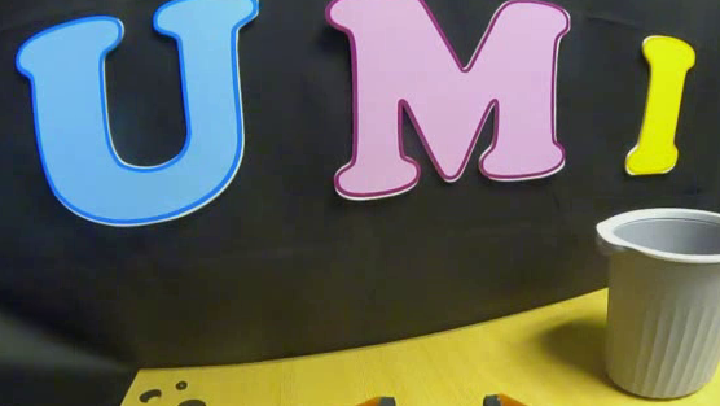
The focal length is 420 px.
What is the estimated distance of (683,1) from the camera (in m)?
0.535

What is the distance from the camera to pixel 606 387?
448 millimetres

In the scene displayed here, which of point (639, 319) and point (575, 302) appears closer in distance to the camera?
point (639, 319)

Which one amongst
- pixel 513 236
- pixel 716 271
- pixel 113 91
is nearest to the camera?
pixel 716 271

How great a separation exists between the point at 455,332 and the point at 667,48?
28.03 inches

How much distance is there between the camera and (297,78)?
488mm

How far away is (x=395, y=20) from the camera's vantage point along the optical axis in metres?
0.481

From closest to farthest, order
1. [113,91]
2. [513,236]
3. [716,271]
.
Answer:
[716,271]
[113,91]
[513,236]

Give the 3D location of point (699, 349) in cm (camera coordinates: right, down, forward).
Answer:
(39.5, 20.0, 33.8)

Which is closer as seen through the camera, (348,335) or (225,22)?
(225,22)

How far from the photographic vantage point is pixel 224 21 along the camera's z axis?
443 mm

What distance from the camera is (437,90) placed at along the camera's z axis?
0.512 m

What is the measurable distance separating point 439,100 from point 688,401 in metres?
0.586

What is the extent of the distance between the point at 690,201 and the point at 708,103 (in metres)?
0.249

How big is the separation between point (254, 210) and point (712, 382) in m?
0.707

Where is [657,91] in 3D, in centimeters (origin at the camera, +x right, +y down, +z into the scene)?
(52.2, -23.6, 57.8)

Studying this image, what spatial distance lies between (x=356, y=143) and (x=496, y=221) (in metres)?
0.245

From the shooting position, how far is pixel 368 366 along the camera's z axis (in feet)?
1.958

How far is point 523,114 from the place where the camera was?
0.536 m

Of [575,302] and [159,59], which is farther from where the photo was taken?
[575,302]

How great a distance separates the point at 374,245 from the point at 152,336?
384 millimetres

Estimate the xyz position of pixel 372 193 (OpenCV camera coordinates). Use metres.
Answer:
(0.016, -0.013, 0.541)

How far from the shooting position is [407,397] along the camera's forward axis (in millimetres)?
515
